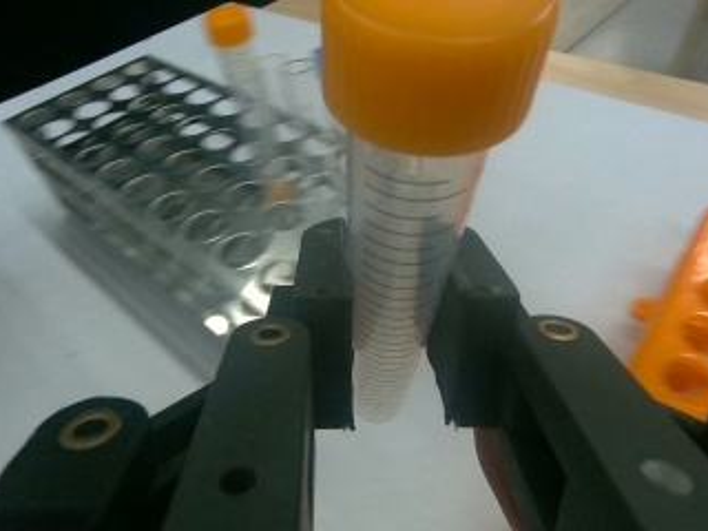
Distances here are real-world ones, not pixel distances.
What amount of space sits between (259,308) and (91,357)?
134 millimetres

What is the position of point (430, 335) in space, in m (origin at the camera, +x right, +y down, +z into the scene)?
(0.015, 0.014, 0.095)

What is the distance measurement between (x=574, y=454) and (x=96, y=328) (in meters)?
0.266

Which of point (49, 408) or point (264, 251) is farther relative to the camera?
point (49, 408)

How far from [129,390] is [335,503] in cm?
11.6

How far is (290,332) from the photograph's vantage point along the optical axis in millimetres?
72

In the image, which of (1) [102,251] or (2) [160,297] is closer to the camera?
(2) [160,297]

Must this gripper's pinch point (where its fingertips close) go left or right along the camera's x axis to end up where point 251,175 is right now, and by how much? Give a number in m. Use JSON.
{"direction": "left", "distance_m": 0.055}

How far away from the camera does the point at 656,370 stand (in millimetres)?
166

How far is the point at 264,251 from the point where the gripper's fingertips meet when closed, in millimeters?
87

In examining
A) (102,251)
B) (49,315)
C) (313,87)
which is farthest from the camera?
(102,251)

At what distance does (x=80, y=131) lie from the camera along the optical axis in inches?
10.33

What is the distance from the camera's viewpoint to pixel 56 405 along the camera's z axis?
0.758 ft

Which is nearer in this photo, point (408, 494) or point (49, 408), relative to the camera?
point (408, 494)

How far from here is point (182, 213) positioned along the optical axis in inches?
8.19

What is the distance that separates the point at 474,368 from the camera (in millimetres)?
80

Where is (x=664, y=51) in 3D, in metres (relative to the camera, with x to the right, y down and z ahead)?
(0.935, -0.643, 1.440)

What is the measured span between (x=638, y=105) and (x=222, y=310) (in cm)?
34.8

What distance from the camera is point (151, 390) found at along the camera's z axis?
23.3 centimetres

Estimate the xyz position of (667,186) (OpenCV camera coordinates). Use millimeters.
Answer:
(197, -49, 302)

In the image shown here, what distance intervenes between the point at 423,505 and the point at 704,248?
15.8cm

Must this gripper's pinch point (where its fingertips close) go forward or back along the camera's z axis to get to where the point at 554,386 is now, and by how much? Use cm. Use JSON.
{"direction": "back", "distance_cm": 5.0}

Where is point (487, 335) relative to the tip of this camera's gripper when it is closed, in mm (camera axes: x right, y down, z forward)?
(14, 5, -34)

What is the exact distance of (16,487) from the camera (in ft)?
0.164

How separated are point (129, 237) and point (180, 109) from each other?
7.9cm

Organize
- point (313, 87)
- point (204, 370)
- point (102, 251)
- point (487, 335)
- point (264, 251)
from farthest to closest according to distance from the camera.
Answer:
point (102, 251)
point (204, 370)
point (313, 87)
point (264, 251)
point (487, 335)

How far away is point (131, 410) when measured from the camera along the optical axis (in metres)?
0.061
